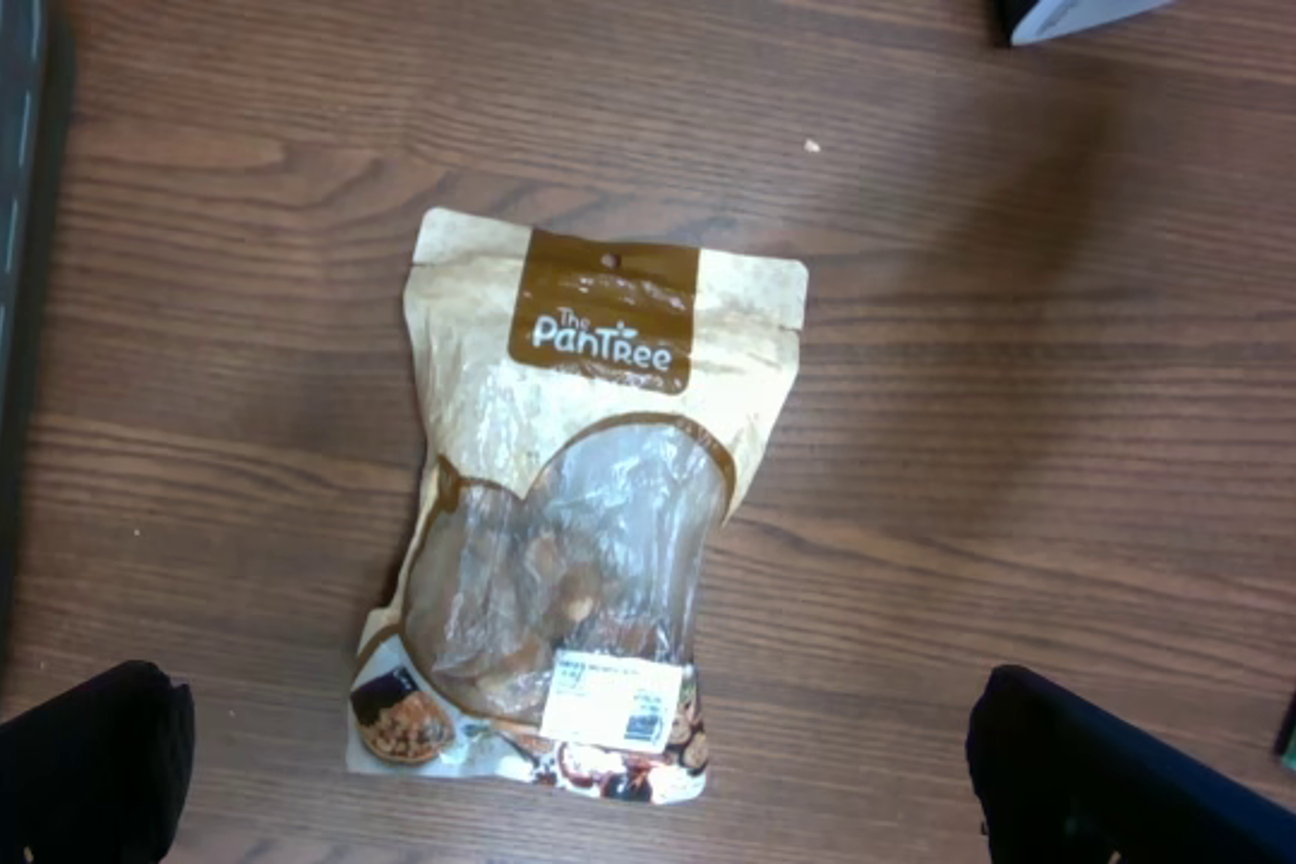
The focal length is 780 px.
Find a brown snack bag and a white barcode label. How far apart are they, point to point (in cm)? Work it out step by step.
Brown snack bag: at (608, 349), depth ≈ 29.7 cm
White barcode label: at (613, 697), depth ≈ 29.5 cm
Gap in the image plane ≈ 13.2 cm
Depth gap = 29.7 - 29.5 = 0.2 cm
Total distance = √(gap in the image plane² + depth gap²) = √(13.2² + 0.2²) = 13.2 cm
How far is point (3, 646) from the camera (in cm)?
31.5
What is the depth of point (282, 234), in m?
0.319
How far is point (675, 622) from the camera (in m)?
0.300
